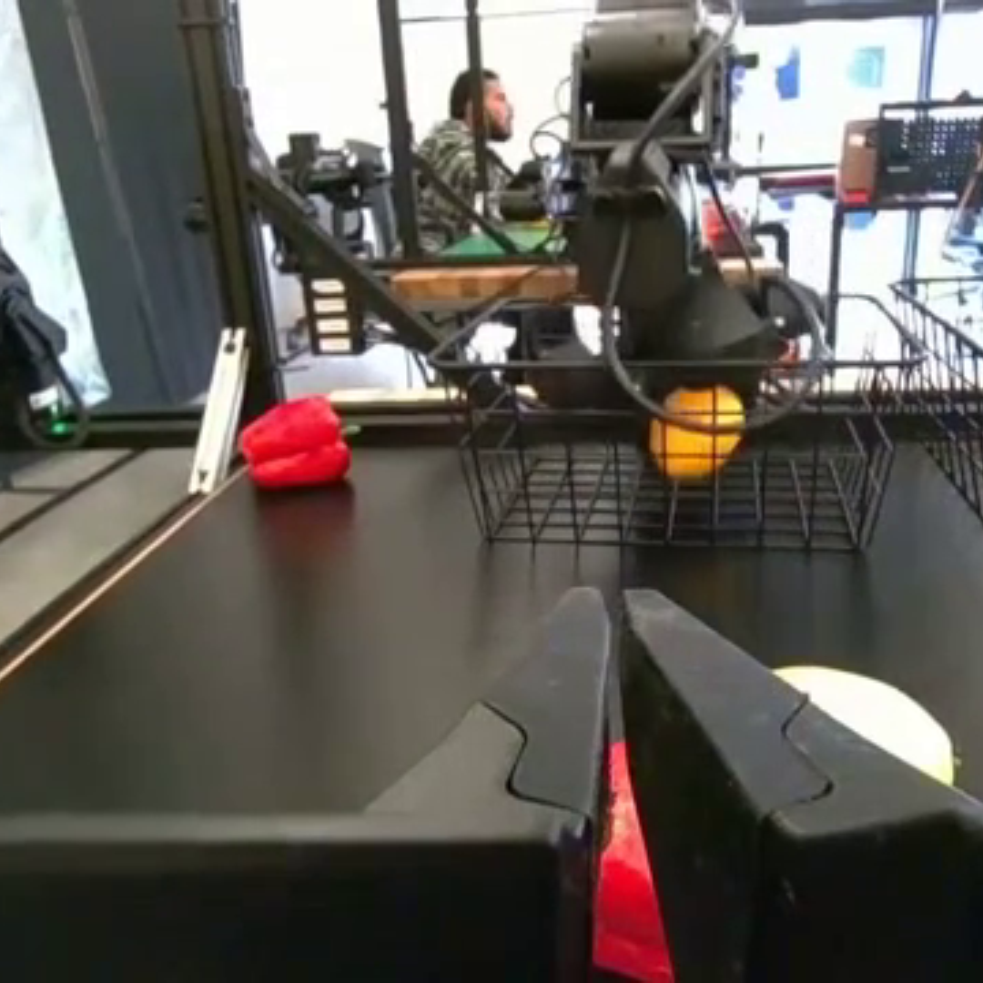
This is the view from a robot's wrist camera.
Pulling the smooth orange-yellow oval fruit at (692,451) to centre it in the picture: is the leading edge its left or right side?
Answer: left
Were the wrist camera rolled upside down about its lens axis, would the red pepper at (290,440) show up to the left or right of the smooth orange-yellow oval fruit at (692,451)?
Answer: right
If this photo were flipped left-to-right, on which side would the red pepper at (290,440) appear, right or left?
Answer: right
